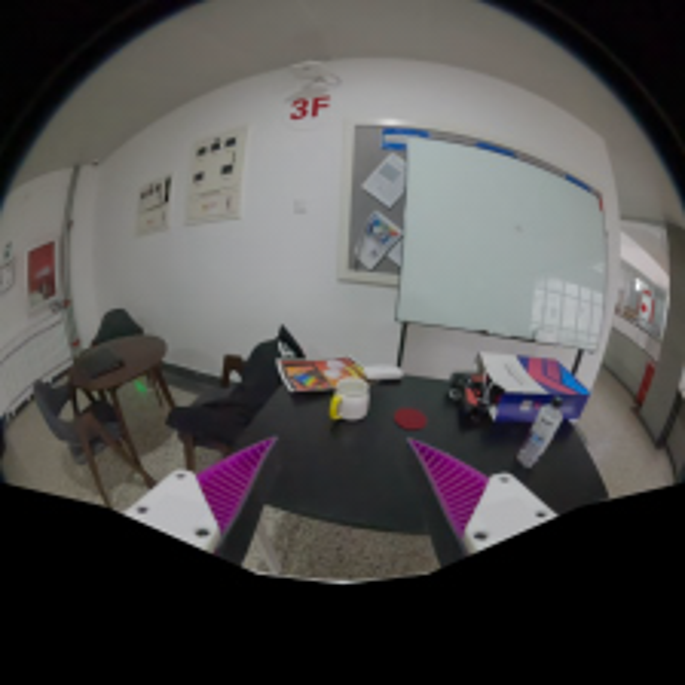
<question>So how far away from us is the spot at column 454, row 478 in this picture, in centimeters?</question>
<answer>It's about 10.5 centimeters away.</answer>
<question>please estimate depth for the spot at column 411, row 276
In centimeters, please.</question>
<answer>Roughly 110.8 centimeters.</answer>
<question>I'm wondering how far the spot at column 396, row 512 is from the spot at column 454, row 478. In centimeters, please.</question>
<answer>~40.4 centimeters</answer>
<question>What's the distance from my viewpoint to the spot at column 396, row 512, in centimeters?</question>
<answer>The spot at column 396, row 512 sits about 41.6 centimeters away.</answer>
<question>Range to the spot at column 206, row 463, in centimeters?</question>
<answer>Depth: 135.8 centimeters.</answer>
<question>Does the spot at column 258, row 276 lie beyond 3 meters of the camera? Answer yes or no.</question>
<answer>No.</answer>
